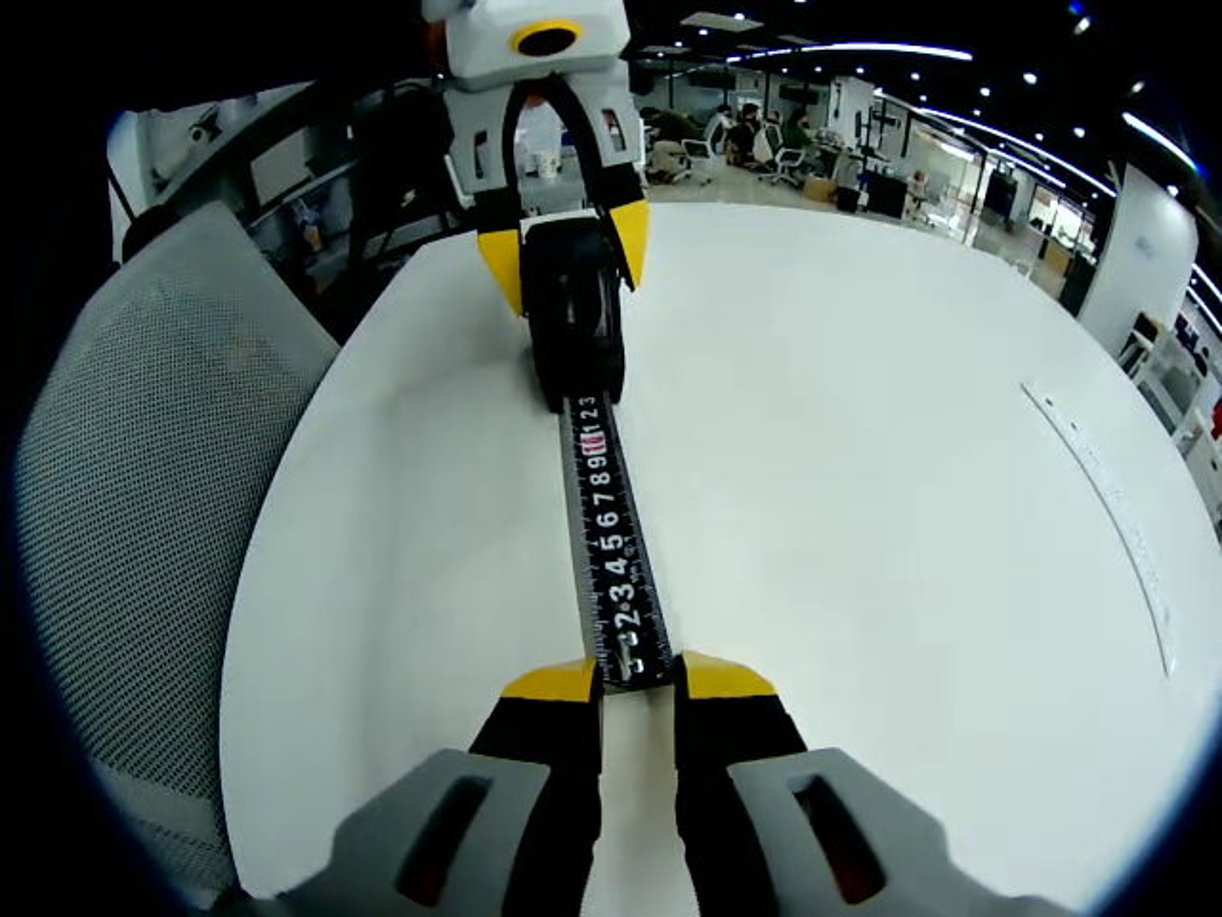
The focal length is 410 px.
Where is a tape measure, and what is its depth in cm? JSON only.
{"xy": [617, 591], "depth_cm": 13.3}
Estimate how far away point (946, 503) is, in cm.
15.8
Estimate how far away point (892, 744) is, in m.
0.096
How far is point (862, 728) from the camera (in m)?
0.102
